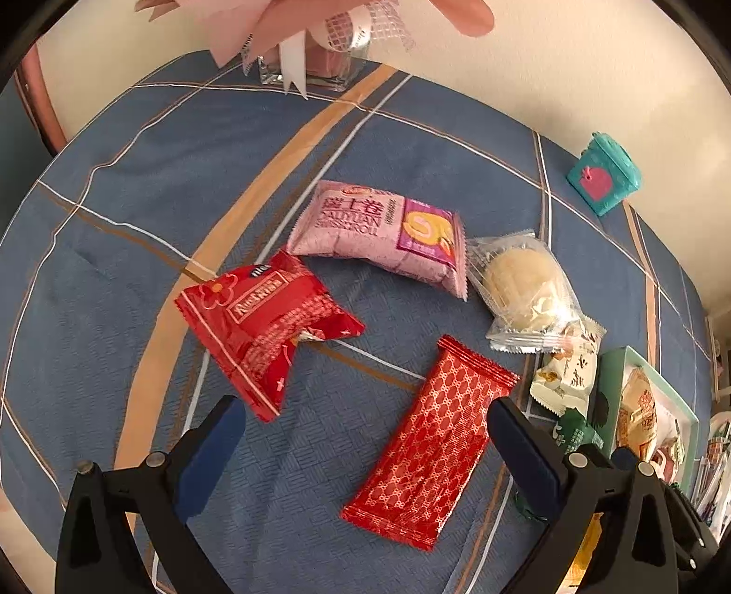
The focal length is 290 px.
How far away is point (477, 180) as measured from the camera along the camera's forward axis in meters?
0.228

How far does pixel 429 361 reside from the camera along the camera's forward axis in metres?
0.161

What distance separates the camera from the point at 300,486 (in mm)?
122

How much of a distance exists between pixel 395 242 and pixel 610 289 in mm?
246

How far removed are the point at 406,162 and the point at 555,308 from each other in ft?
0.530

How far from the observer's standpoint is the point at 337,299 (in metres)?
0.165

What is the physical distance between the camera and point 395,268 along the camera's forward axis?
0.159m

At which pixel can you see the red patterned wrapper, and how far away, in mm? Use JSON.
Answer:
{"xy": [431, 445], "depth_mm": 134}

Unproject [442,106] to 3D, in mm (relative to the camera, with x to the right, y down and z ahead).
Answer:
(91, -229, 280)

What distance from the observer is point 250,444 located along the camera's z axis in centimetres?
12.6

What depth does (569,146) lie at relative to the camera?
12.23 inches

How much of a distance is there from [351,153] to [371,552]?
0.278m

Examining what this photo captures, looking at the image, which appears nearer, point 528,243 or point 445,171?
point 528,243

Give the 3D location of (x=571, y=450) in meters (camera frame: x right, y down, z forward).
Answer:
(0.128, 0.092, 0.124)

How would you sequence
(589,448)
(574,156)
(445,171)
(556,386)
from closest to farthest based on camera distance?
(589,448) → (556,386) → (445,171) → (574,156)

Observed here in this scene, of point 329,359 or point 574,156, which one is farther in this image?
point 574,156

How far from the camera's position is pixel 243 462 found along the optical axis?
0.397 ft

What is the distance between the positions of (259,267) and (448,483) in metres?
0.148
